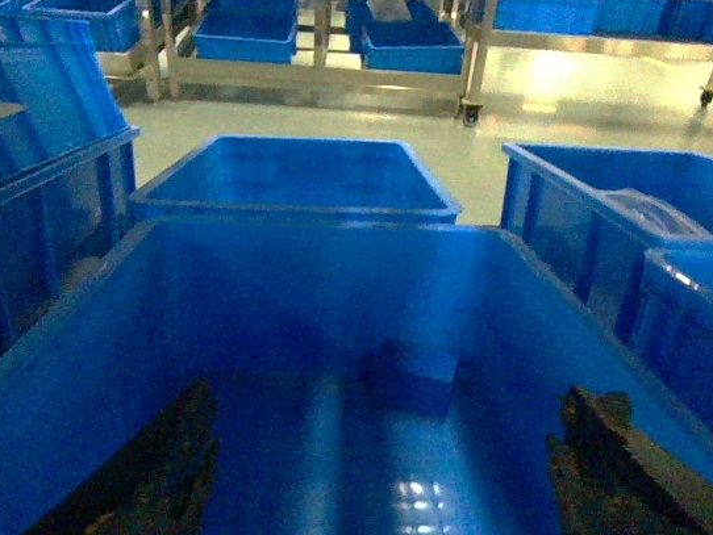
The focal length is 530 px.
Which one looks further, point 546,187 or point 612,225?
point 546,187

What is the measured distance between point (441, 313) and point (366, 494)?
0.180 m

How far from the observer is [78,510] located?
0.065 m

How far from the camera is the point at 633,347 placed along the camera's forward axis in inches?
18.30

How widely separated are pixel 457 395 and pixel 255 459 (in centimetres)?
19.3

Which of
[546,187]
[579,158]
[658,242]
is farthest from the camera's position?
[579,158]

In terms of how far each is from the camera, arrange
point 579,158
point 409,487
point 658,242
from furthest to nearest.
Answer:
point 579,158
point 658,242
point 409,487

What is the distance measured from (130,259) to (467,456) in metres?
0.306

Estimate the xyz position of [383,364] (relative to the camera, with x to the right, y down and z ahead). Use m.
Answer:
(0.024, 0.088, 0.477)

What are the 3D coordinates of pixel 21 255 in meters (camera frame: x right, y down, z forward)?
(-0.349, -0.012, 0.546)

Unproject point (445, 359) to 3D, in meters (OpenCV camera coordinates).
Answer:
(0.079, 0.083, 0.476)

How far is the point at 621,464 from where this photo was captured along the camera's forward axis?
0.077m

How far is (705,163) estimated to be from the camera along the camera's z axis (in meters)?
0.889

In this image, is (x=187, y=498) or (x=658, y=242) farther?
(x=658, y=242)

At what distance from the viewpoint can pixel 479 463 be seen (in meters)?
0.423

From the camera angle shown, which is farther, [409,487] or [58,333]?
[409,487]

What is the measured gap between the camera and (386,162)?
889 mm

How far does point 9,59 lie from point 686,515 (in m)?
0.710

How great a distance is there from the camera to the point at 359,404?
48.2 cm

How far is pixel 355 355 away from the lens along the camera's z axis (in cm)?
51.3

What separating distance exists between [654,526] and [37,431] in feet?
0.900

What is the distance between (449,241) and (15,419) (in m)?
0.351

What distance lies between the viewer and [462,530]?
36.8 centimetres
